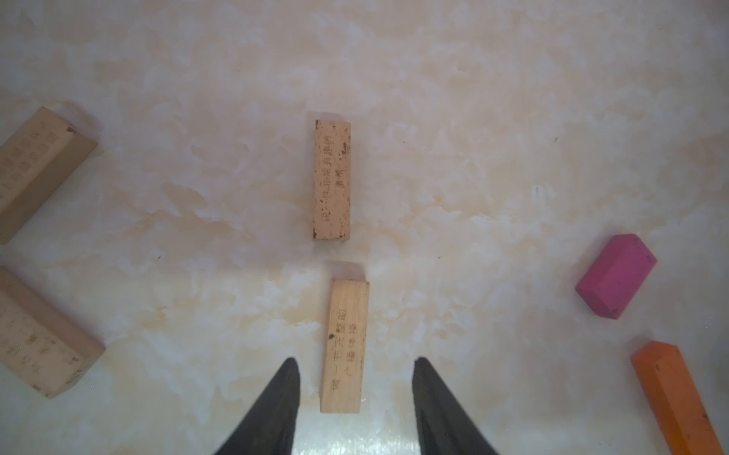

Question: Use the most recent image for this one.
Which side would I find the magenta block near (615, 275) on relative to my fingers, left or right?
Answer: right

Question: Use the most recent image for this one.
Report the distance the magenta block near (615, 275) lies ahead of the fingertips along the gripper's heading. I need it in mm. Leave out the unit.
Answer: 93

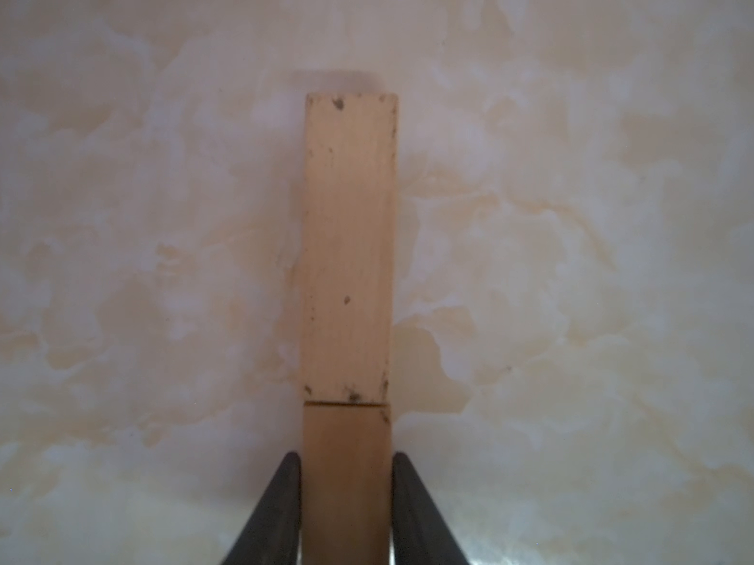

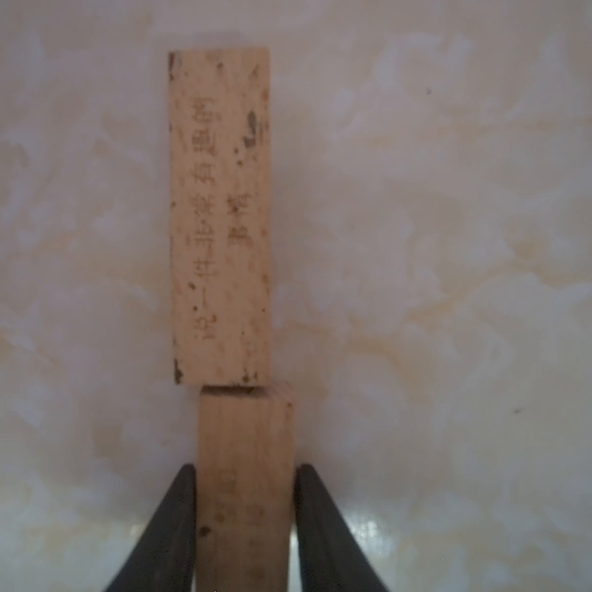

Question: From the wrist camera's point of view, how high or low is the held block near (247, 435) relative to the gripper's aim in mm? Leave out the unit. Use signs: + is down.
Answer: -23

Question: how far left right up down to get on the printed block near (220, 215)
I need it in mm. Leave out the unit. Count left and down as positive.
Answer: [6, -69]

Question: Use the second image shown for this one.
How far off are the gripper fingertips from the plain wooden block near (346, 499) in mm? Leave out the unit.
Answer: 16

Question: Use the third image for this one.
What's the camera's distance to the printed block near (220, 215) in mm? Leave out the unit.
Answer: 75

